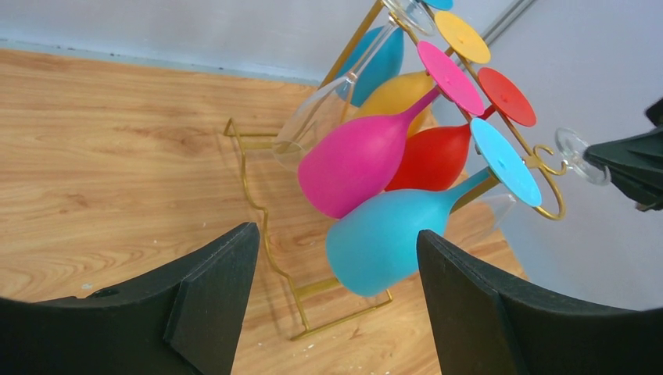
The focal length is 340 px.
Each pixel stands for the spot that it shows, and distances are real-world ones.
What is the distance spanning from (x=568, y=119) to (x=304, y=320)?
2.354ft

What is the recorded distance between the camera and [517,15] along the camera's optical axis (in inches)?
31.46

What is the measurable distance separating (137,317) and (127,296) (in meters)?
0.01

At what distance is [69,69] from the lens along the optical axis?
47.4cm

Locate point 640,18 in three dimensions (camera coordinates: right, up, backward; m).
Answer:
(0.579, 0.330, -0.639)

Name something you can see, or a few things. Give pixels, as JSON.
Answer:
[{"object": "blue glass", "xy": [383, 243]}]

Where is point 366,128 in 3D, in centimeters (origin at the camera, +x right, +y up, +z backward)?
(2.6, 5.6, -30.4)

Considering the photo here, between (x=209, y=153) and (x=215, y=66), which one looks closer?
(x=209, y=153)

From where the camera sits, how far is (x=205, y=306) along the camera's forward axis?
9.3 cm

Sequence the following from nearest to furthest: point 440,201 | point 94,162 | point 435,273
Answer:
1. point 435,273
2. point 440,201
3. point 94,162

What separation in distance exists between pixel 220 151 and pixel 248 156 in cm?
4.4

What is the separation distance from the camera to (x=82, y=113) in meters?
0.45

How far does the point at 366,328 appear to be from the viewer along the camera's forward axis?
50.1 cm

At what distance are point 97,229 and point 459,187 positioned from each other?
0.40m

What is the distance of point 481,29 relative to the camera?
83.9 centimetres

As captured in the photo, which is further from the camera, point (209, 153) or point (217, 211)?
point (209, 153)

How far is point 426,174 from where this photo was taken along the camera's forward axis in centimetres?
38.3

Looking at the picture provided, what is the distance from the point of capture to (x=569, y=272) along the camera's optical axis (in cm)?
77.2
